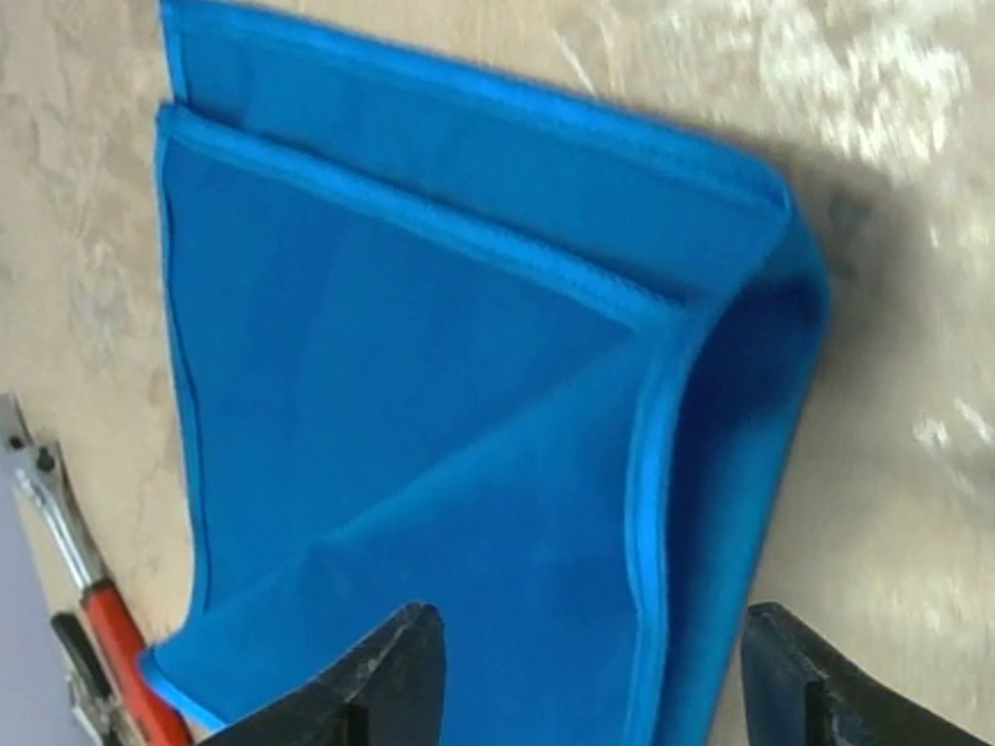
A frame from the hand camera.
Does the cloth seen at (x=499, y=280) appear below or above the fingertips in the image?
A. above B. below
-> A
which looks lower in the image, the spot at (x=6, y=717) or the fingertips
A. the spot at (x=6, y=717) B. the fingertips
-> A
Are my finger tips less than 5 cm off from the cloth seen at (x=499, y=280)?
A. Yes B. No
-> B
